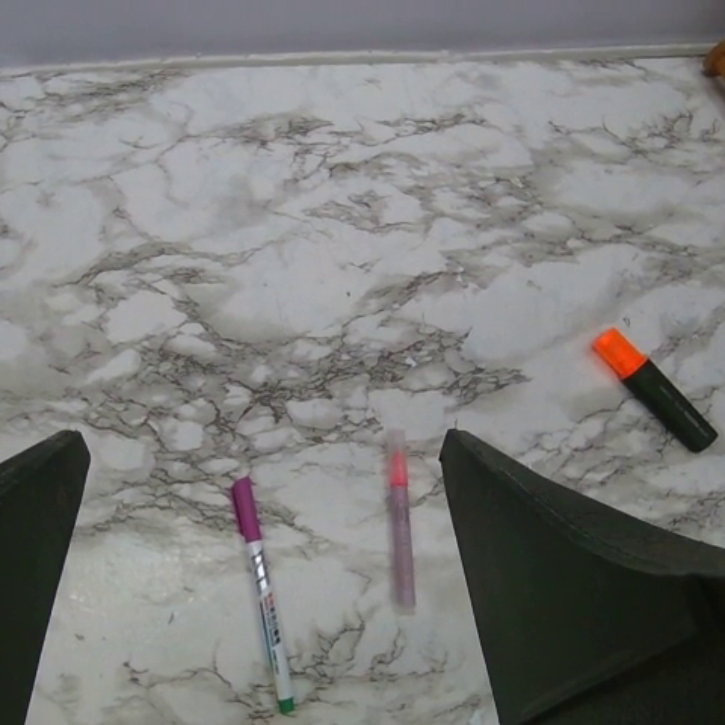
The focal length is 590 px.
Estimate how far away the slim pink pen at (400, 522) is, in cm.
39.3
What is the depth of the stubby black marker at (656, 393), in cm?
41.4
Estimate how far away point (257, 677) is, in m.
0.359
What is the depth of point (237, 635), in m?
0.367
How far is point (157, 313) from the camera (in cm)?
44.4
